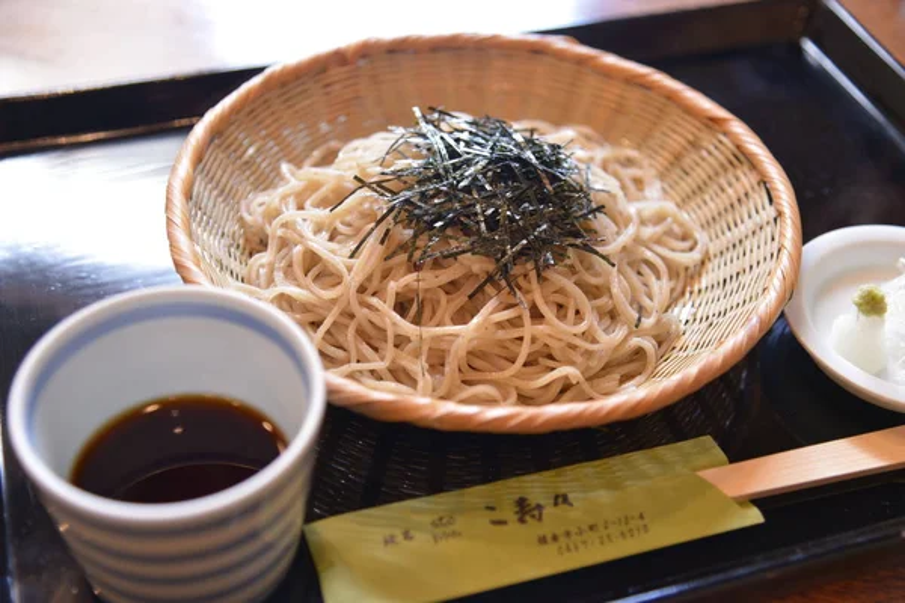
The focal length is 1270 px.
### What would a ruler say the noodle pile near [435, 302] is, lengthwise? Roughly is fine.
roughly 14 cm

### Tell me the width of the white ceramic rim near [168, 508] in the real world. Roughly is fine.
roughly 8 cm

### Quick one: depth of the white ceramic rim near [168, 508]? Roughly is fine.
roughly 31 cm

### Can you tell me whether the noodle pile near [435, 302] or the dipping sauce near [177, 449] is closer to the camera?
the dipping sauce

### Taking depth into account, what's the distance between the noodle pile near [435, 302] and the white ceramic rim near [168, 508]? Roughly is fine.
roughly 15 cm

